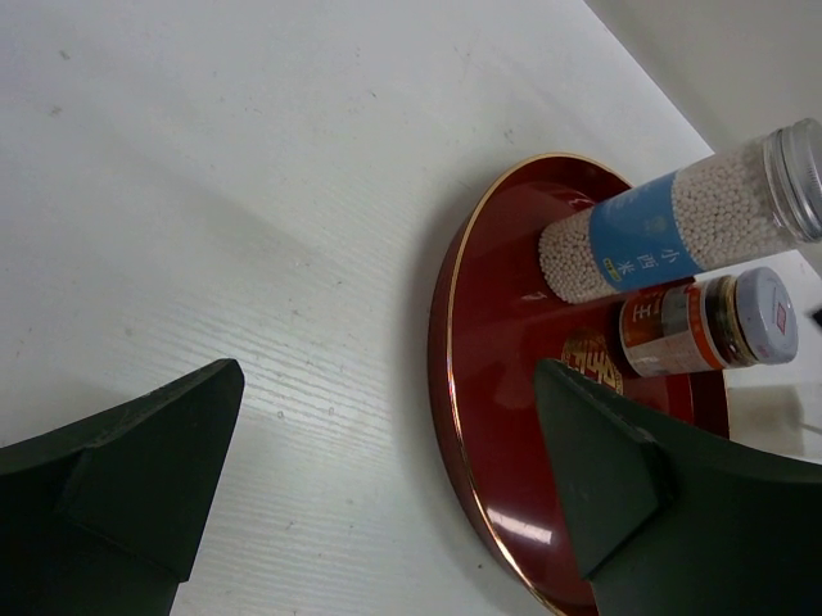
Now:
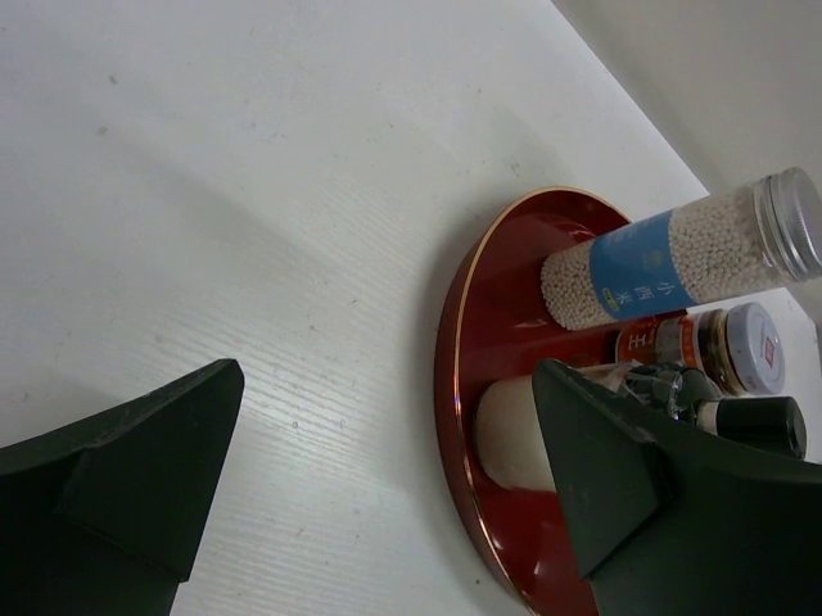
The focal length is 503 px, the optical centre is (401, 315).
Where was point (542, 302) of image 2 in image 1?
[541, 275]
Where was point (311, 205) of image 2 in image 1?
[289, 183]
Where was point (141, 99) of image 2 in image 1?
[97, 75]
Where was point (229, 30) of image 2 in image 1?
out of view
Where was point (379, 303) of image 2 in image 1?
[366, 283]
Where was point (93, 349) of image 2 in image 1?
[57, 345]
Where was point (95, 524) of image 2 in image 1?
on the gripper
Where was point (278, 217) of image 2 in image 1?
[253, 197]
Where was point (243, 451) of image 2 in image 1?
hidden
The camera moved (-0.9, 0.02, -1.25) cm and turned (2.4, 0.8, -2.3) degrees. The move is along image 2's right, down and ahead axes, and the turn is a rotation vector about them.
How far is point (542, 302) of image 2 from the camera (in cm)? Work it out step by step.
Match in image 1: (541, 275)
Lens distortion: small
With the camera's turn undone = (541, 275) rotated by (-2.4, -0.8, 2.3) degrees = (534, 302)
Shift in x = 534 - 542 = -8 px, too small to triangulate
Depth ≈ 34.3 cm
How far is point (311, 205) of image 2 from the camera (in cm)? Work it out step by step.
Match in image 1: (289, 183)
Lens distortion: small
With the camera's turn undone = (289, 183) rotated by (-2.4, -0.8, 2.3) degrees = (288, 200)
Shift in x = 288 - 311 = -23 px
Pixels from centre = 288 - 401 = -113 px
Depth = (focal length * move right - pixels from centre * move ahead) / shift = (503 * (-0.9) - (-113) * (-1.25)) / (-23) = (-452.7 - 141.25) / (-23) = -593.95 / (-23) = 25.8 cm
